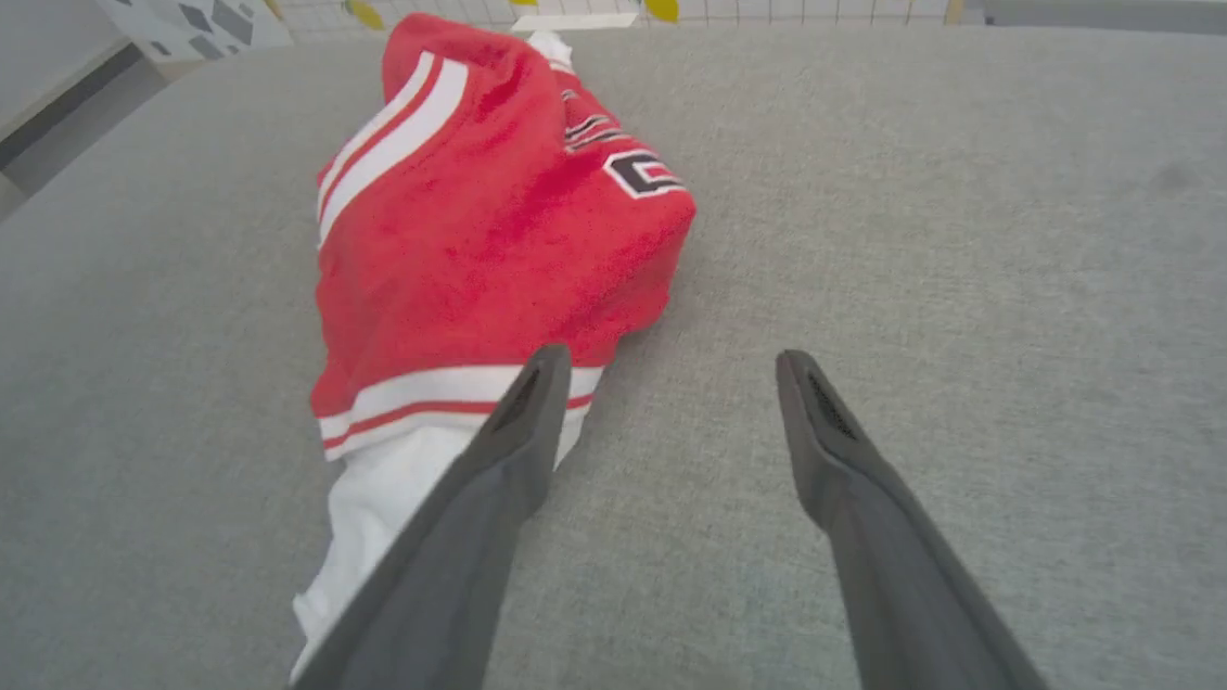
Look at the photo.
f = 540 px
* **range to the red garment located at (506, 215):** 17.6 centimetres
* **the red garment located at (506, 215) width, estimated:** 12.6 centimetres
